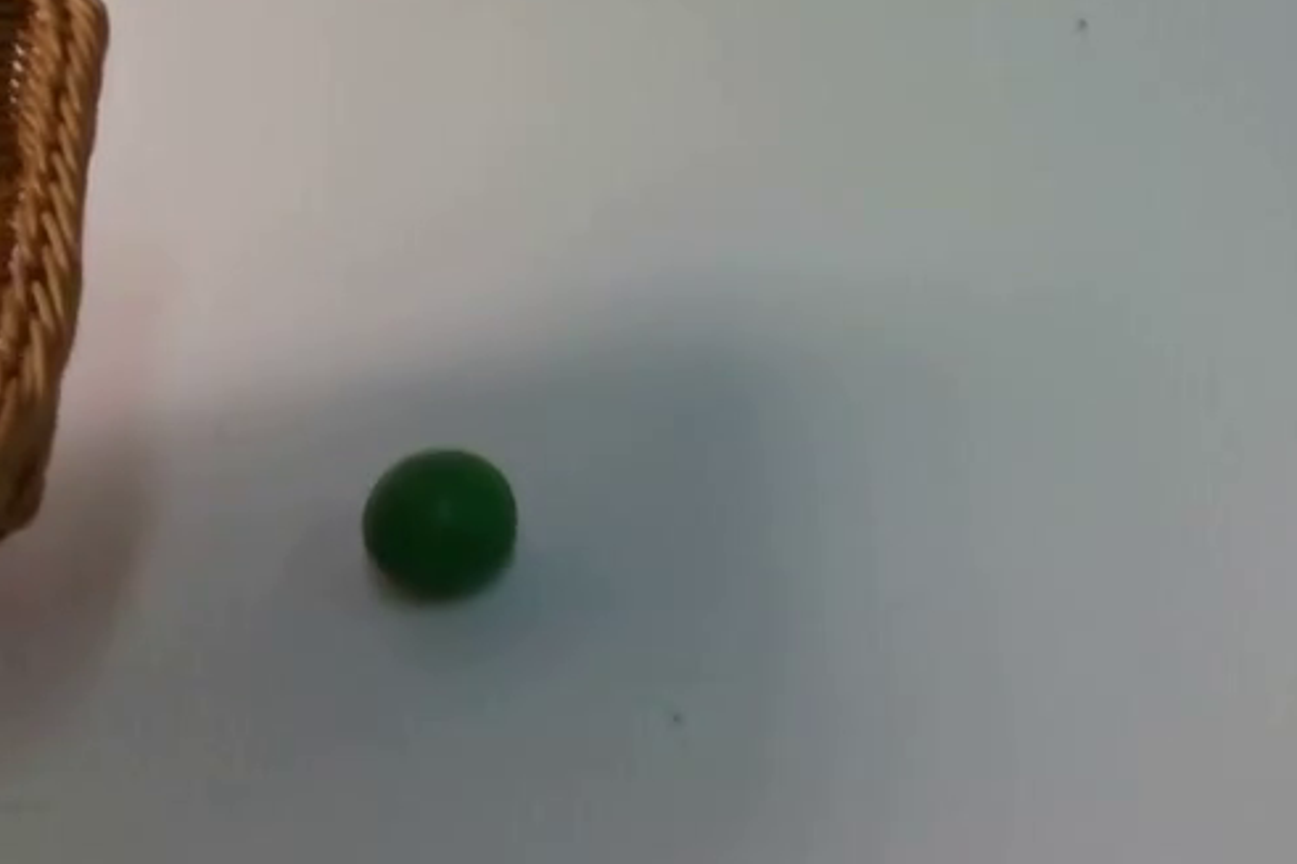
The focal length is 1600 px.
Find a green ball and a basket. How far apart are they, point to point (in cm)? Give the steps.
Green ball: pixel (439, 519), depth ≈ 45.7 cm
Basket: pixel (54, 25), depth ≈ 44.3 cm
Difference in the image plane ≈ 17.0 cm
Depth difference = 45.7 − 44.3 = 1.4 cm
Total distance = √(difference in the image plane² + depth difference²) = √(17.0² + 1.4²) = 17.1 cm
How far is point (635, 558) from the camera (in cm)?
48.2
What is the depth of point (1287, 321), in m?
0.541
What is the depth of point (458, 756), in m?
0.437
